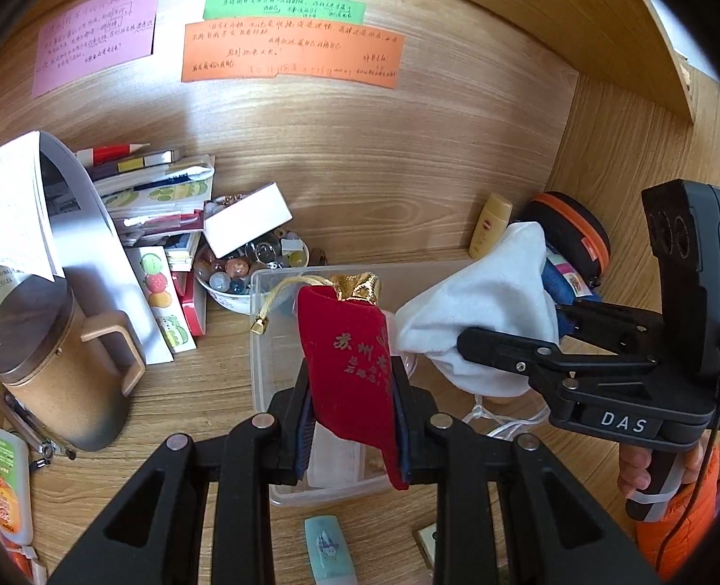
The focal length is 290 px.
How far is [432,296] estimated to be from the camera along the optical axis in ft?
0.468

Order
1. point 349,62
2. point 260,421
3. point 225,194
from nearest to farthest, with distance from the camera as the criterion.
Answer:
point 260,421 → point 349,62 → point 225,194

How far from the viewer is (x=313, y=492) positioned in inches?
4.09

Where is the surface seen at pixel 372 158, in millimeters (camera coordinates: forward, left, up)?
(293, -14, 147)

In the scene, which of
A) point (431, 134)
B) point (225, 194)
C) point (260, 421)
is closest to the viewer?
point (260, 421)

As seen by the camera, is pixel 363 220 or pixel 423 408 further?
pixel 363 220

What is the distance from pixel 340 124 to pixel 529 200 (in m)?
0.349

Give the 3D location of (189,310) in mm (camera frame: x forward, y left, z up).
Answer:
(202, 136, -14)

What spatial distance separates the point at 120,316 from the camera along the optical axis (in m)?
0.135

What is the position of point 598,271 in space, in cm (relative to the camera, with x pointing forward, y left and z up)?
(30.0, -33.2, 2.8)

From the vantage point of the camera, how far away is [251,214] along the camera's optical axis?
21.2 cm

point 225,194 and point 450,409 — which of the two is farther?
point 225,194

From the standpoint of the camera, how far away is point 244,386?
0.697 ft

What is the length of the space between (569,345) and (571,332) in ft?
0.230

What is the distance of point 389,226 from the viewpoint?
359 millimetres

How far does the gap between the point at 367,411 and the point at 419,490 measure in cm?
13.8

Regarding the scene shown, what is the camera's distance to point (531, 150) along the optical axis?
0.349 metres

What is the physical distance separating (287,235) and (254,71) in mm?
166

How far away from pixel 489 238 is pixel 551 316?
0.923 feet

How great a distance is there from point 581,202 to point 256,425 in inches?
19.77

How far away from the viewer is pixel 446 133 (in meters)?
0.299

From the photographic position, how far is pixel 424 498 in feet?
0.536

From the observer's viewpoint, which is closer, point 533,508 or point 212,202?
point 533,508
